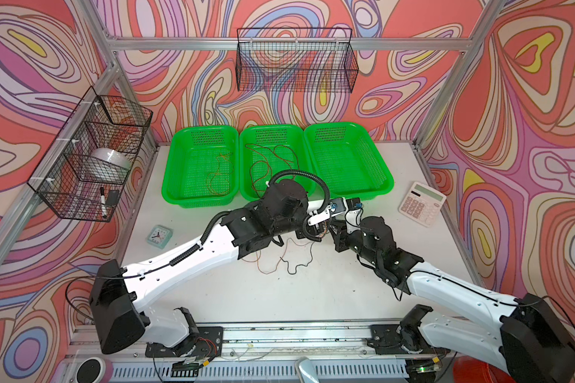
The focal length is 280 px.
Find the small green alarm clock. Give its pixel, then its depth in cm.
(160, 236), 91.9 cm
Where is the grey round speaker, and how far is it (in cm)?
(91, 370), 65.8 cm
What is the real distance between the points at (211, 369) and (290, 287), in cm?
29.1
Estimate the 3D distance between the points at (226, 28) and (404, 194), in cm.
87.4
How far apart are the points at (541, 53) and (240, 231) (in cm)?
86.8
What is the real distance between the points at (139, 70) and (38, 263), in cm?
67.7
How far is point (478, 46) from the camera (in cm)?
92.3
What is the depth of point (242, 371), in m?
0.705
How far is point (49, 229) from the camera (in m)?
0.692
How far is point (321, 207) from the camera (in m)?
0.562
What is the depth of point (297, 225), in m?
0.588
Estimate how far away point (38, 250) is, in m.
0.659
